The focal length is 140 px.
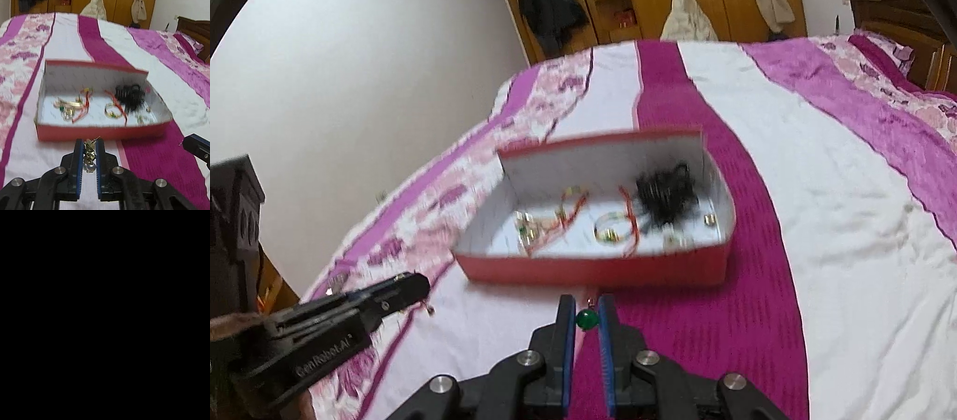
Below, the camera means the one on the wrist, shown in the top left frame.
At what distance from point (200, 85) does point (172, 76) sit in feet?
0.712

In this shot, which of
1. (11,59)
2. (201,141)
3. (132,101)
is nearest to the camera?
(201,141)

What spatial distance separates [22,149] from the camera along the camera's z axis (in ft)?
0.649

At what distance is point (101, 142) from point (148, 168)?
16.9 cm

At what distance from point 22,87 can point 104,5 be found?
2514 mm

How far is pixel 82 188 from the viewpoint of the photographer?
6.94 inches

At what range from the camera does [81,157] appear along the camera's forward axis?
0.290 feet

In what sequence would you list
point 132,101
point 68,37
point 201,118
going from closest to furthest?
point 132,101 < point 201,118 < point 68,37

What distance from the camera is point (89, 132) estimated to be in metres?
0.225

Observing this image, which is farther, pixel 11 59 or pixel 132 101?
pixel 11 59

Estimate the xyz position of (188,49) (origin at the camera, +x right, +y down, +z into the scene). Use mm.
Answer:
(957, -610, 1273)

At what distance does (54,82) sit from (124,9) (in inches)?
103.07

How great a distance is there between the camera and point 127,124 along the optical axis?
304mm

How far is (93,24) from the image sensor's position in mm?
1053

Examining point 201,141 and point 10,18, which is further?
point 10,18

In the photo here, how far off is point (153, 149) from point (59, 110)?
8.39 inches

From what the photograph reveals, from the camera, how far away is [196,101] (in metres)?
0.476

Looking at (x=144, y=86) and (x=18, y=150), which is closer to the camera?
(x=18, y=150)

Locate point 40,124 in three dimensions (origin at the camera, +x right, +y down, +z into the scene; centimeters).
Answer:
(-9.6, 2.9, 19.4)

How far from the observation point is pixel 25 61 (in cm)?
42.1

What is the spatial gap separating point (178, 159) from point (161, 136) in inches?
2.71

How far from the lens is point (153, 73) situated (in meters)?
0.580

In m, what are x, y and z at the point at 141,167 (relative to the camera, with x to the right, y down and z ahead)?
(0.067, 0.110, 0.225)
